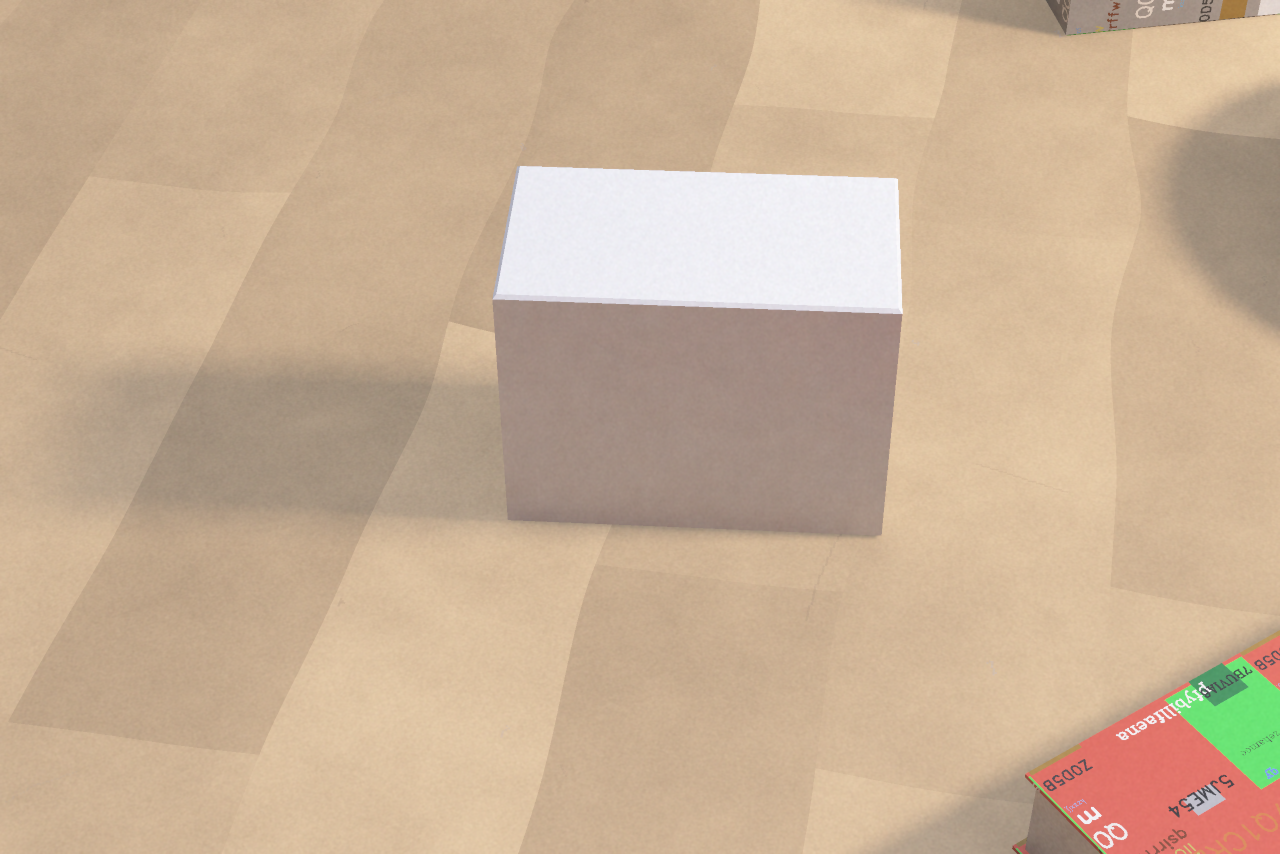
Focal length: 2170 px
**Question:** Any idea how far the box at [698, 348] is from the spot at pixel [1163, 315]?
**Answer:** roughly 6.0 in

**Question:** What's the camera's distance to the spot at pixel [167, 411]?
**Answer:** roughly 20.9 in

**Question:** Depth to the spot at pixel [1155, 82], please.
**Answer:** roughly 24.9 in

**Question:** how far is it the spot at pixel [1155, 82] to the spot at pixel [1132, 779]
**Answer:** roughly 11.0 in

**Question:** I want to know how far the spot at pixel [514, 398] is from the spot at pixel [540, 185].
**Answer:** roughly 1.9 in

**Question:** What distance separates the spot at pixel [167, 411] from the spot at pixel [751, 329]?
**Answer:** roughly 6.2 in

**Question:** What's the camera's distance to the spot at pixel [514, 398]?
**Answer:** roughly 18.7 in

